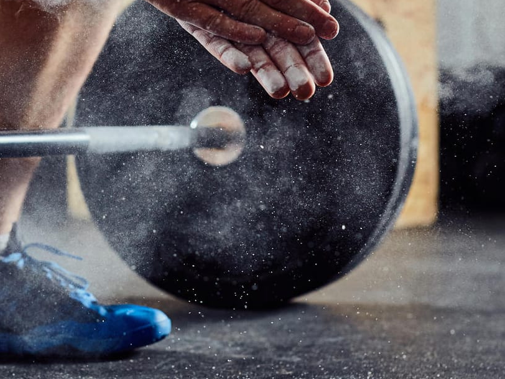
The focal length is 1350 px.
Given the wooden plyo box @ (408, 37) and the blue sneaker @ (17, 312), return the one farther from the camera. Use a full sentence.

Ranking the wooden plyo box @ (408, 37) and the blue sneaker @ (17, 312) by depth, the farther comes out as the wooden plyo box.

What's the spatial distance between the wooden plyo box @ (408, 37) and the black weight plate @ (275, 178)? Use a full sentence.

The direct distance between the wooden plyo box @ (408, 37) and the black weight plate @ (275, 178) works out to 145 cm.

